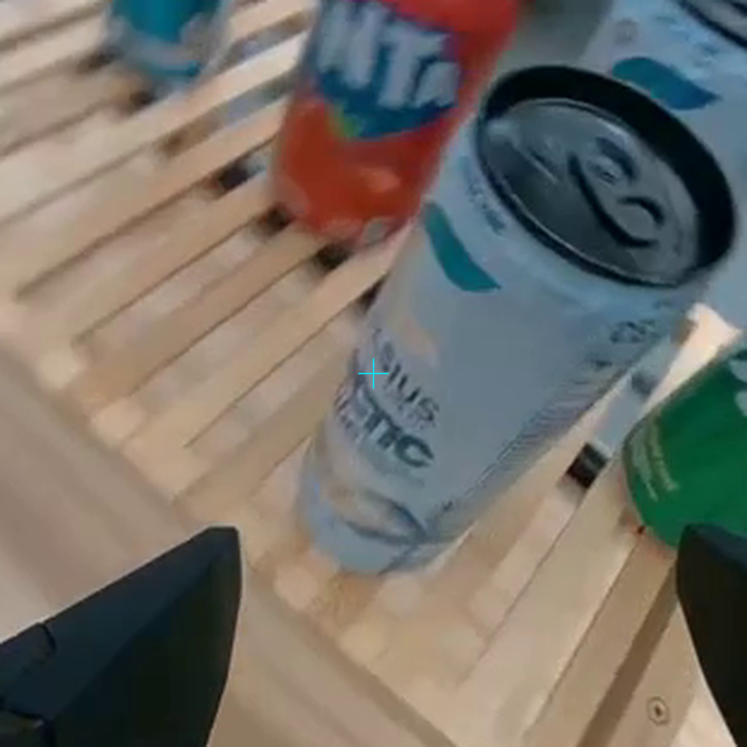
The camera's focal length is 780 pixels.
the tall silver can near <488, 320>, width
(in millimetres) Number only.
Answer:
51
